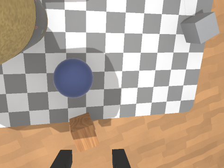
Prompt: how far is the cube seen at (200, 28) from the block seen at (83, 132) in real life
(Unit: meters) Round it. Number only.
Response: 0.17

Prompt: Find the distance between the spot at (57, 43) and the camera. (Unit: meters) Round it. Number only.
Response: 0.18

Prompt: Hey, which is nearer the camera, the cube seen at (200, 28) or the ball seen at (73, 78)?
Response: ball

